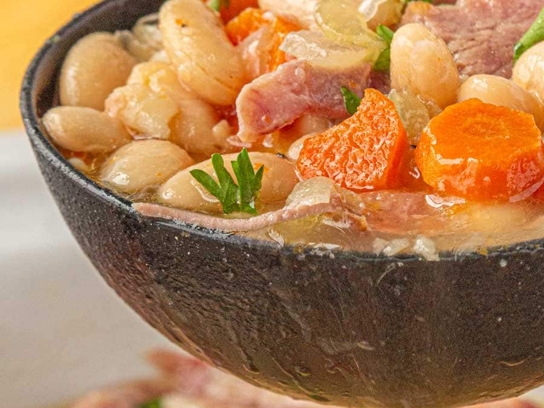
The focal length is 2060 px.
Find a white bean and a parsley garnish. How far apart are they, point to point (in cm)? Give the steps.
White bean: pixel (208, 204), depth ≈ 27.5 cm
Parsley garnish: pixel (228, 186), depth ≈ 26.9 cm
Difference across the image ≈ 0.4 cm
Depth difference = 27.5 − 26.9 = 0.6 cm
Straight-line distance = √(difference across the image² + depth difference²) = √(0.4² + 0.6²) = 0.7 cm
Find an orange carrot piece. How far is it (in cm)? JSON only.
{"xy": [482, 152], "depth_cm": 26.3}
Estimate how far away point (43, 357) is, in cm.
40.0
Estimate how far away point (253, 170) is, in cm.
27.1
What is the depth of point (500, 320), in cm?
26.2
